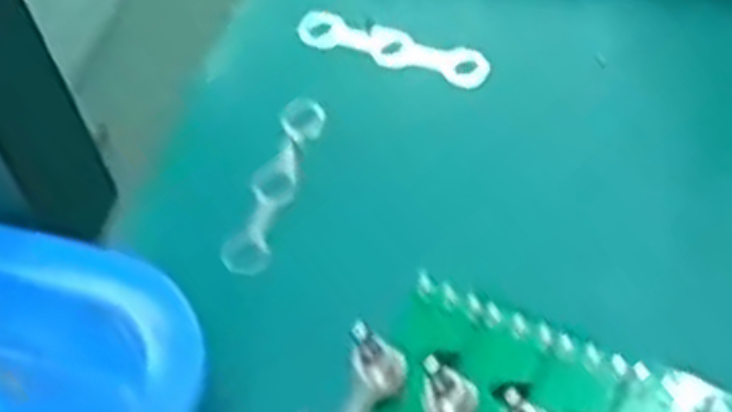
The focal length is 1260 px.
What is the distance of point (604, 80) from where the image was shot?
48.5cm

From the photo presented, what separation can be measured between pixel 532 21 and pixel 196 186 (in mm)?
147

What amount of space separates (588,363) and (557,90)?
0.14 metres

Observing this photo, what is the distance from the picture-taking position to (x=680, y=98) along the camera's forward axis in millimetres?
478

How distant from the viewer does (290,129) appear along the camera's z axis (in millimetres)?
487

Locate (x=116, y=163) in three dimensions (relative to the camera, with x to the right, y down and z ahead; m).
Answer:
(-0.095, -0.016, 0.488)

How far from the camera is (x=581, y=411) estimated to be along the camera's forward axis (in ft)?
1.28

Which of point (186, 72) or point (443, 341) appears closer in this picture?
point (443, 341)

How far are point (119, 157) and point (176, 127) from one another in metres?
0.03

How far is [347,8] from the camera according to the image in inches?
20.50

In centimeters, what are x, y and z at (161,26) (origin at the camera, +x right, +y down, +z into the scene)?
(-8.4, -7.4, 52.5)

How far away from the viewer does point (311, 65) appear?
510 mm

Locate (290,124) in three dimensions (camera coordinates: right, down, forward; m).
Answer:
(-0.029, -0.032, 0.491)

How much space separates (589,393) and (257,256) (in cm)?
13.1

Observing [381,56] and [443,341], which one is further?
[381,56]

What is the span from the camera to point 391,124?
19.41 inches

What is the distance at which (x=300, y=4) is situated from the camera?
1.721ft

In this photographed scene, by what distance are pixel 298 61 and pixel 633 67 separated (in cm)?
13.4

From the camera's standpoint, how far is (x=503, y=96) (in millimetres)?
493

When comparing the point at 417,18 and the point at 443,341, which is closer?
the point at 443,341
